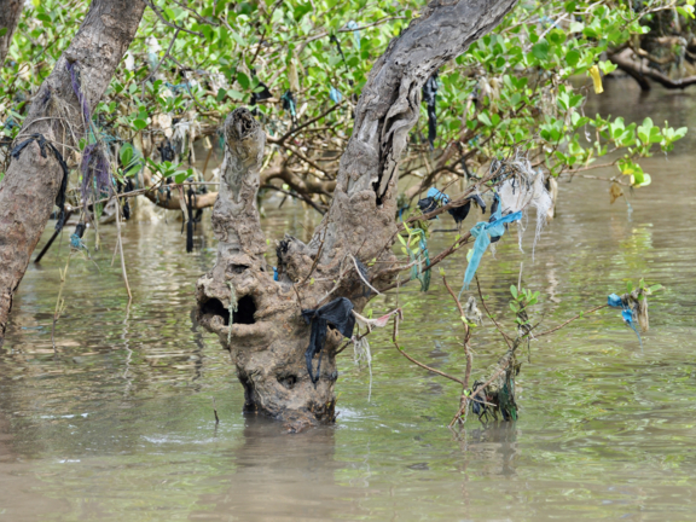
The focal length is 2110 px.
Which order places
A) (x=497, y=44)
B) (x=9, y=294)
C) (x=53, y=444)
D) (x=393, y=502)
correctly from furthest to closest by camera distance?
(x=497, y=44) → (x=9, y=294) → (x=53, y=444) → (x=393, y=502)

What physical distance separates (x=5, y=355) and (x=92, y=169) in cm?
295

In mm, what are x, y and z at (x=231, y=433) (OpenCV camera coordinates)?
(-608, 898, 10979)

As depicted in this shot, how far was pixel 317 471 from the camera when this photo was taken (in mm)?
9430

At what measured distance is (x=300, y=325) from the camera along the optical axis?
1108cm

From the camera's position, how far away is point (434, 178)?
23294 mm

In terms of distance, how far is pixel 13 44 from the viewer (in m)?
21.6

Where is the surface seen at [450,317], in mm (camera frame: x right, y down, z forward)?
(839, 462, 17294)

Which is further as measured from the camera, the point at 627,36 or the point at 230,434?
the point at 627,36

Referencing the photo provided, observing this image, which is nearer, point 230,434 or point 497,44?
point 230,434

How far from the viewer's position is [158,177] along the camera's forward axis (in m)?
26.6

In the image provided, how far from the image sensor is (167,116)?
64.2ft

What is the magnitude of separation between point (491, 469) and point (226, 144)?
232cm

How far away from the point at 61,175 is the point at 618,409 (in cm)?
393

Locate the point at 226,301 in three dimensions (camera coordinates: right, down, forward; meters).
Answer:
(-0.62, 0.21, 10.68)

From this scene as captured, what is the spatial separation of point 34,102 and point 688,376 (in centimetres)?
439

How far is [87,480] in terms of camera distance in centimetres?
930

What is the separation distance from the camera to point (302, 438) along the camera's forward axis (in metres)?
10.7

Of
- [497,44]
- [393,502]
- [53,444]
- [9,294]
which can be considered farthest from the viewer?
[497,44]

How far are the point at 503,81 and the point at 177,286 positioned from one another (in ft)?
14.8

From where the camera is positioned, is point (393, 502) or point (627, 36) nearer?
point (393, 502)

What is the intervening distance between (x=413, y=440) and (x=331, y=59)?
951 cm

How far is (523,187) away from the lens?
1043 cm
